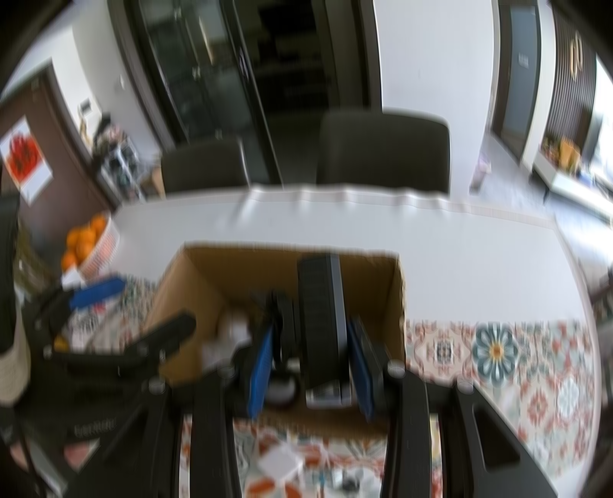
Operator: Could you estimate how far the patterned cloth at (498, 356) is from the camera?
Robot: 242 mm
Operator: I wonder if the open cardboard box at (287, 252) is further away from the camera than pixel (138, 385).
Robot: yep
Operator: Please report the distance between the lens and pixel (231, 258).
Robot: 238 mm
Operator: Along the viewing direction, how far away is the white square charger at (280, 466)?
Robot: 195 mm
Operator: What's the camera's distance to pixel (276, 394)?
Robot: 246 mm
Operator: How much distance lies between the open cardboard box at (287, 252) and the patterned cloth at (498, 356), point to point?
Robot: 330 mm
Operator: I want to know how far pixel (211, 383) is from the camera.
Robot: 65 mm
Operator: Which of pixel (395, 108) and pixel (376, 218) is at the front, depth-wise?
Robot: pixel (376, 218)
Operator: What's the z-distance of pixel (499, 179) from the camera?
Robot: 1577 mm
